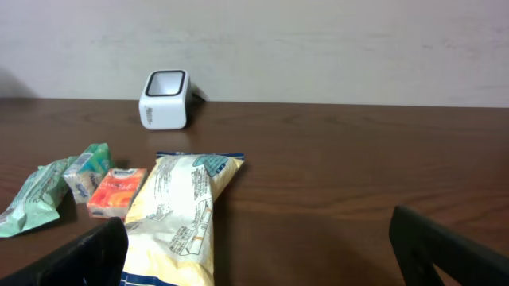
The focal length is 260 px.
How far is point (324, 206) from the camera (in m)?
0.326
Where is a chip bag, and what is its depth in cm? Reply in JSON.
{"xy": [169, 218], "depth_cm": 26.4}
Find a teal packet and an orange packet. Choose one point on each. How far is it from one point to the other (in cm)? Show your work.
Teal packet: pixel (85, 173), depth ≈ 32.3 cm
Orange packet: pixel (108, 202), depth ≈ 30.2 cm
Gap across the image ≈ 5.2 cm
Depth gap = 32.3 - 30.2 = 2.1 cm
Total distance = √(gap across the image² + depth gap²) = √(5.2² + 2.1²) = 5.6 cm
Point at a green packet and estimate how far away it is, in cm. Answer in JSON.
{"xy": [30, 211], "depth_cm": 29.1}
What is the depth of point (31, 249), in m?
0.282
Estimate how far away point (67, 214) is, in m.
0.324
